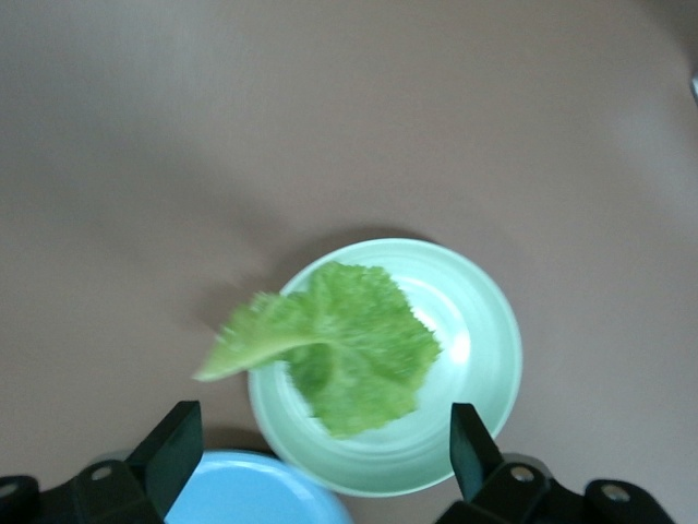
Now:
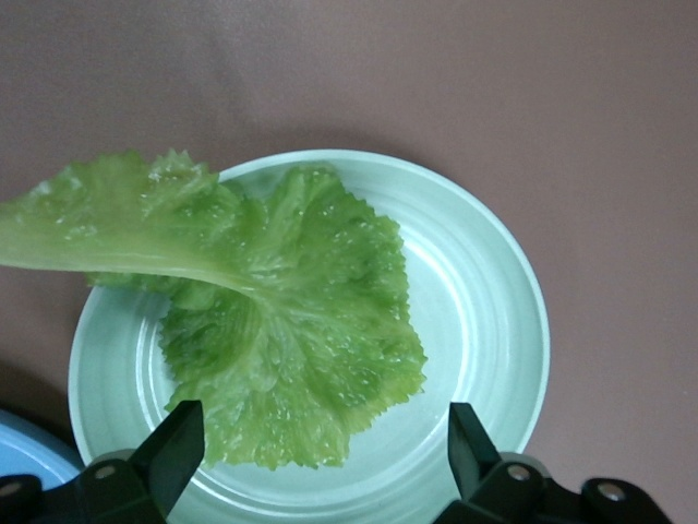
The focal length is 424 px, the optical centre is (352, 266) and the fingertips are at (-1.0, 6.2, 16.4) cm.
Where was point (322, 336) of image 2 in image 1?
[369, 345]
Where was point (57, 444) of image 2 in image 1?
[267, 456]
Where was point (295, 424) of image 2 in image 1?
[380, 397]
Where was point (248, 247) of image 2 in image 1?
[310, 318]
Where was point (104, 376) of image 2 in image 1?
[274, 413]
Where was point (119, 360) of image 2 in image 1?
[277, 402]
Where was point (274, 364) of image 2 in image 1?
[351, 370]
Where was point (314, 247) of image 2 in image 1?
[343, 302]
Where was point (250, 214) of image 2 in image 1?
[304, 303]
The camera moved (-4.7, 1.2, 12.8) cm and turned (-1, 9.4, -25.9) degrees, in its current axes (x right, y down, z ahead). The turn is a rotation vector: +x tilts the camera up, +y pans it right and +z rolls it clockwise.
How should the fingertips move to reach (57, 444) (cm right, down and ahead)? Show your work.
In image 1: (267, 456)
Lens distortion: small
Corrected for the turn = (267, 456) rotated by (1, -9.4, 25.9) degrees = (116, 384)
Disparity in y = 384 - 444 = -60 px
Pixels from centre = 384 - 266 = 118 px
Depth = (focal length · move down - pixels from centre · move ahead) / disparity = (424 · 1.2 - 118 · 12.8) / (-60) = (508.8 - 1510.4) / (-60) = -1001.6 / (-60) = 16.7 cm
Right of the camera ≈ -11.8 cm
Down from the camera ≈ 7.1 cm
Offset = (right, down, depth) - fingertips = (-11.8, 7.1, 16.7) - (-1.0, 6.2, 16.4) = (-10.8, 0.9, 0.3) cm
Between the fingers? no
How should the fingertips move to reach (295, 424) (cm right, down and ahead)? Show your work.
In image 1: (380, 397)
Lens distortion: small
Corrected for the turn = (380, 397) rotated by (1, -9.4, 25.9) degrees = (254, 374)
Disparity in y = 374 - 424 = -50 px
Pixels from centre = 374 - 266 = 108 px
Depth = (focal length · move down - pixels from centre · move ahead) / disparity = (424 · 1.2 - 108 · 12.8) / (-50) = (508.8 - 1382.4) / (-50) = -873.6 / (-50) = 17.5 cm
Right of the camera = (x - centre x) · depth / focal length = (295 - 352) · 17.5 / 424 = -2.4 cm
Down from the camera = (y - centre y) · depth / focal length = (424 - 266) · 17.5 / 424 = 6.5 cm
Offset = (right, down, depth) - fingertips = (-2.4, 6.5, 17.5) - (-1.0, 6.2, 16.4) = (-1.4, 0.3, 1.1) cm
Between the fingers? maybe
